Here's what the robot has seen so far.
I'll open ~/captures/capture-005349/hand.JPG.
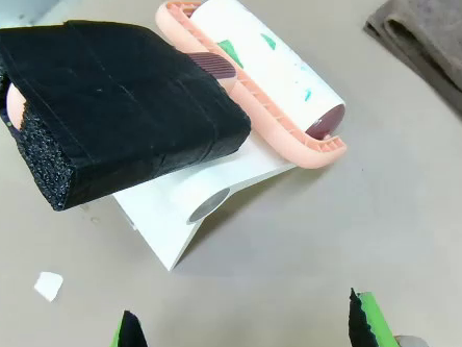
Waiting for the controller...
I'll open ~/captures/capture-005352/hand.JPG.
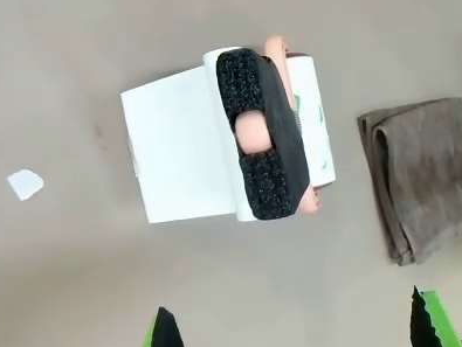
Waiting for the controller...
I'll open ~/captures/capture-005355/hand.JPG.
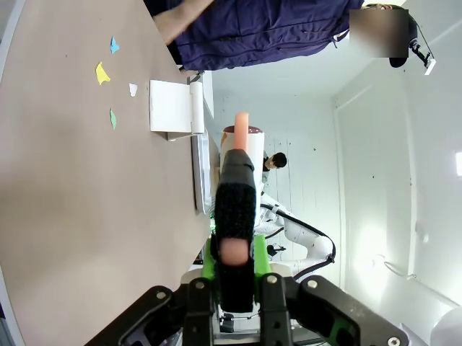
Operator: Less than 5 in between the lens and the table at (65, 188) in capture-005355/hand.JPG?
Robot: Nope
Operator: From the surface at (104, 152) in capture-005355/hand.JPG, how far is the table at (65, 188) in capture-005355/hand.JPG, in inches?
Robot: 3.6 in
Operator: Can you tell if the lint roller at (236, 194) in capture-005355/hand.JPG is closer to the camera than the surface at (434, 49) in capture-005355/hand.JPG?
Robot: Yep
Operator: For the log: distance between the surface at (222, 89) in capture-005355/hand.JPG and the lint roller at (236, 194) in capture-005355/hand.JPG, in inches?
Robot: 179.0 in
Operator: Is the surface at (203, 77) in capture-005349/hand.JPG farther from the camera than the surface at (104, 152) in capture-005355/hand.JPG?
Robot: Nope
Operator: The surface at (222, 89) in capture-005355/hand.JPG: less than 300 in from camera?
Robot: Yep
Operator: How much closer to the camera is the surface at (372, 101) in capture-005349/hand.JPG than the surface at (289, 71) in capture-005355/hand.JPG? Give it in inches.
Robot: 132.1 in
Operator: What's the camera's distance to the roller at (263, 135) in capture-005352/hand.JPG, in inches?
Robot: 7.5 in
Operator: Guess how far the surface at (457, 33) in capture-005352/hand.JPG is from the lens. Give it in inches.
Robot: 18.5 in
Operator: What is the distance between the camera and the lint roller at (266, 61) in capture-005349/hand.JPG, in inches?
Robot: 7.7 in
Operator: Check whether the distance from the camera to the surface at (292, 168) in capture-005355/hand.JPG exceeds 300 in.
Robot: Nope
